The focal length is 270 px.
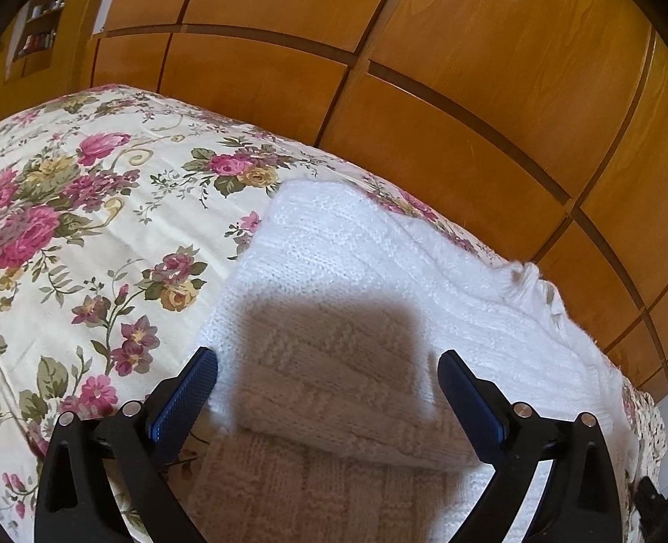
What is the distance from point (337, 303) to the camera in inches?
4.78

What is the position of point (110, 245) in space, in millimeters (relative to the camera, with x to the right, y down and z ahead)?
(-126, -15, 115)

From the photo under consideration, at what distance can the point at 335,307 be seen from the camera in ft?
0.394

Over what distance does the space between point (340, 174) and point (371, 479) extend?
26.3cm

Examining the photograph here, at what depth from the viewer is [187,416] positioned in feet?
0.234

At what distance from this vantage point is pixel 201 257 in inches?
5.47

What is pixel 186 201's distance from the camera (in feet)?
0.533

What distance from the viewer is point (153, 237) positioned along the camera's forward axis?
13.3 cm

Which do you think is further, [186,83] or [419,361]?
[186,83]

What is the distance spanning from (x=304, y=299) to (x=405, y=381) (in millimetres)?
60

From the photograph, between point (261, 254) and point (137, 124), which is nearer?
point (261, 254)

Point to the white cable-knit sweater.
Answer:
(372,265)

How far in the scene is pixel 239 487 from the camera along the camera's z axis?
2.72 inches

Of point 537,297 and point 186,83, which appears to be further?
point 186,83

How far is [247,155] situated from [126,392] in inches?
8.45

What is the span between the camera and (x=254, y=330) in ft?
0.354

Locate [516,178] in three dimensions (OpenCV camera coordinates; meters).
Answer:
(0.267, -0.137, 0.315)

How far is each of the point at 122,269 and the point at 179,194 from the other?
7.5 cm
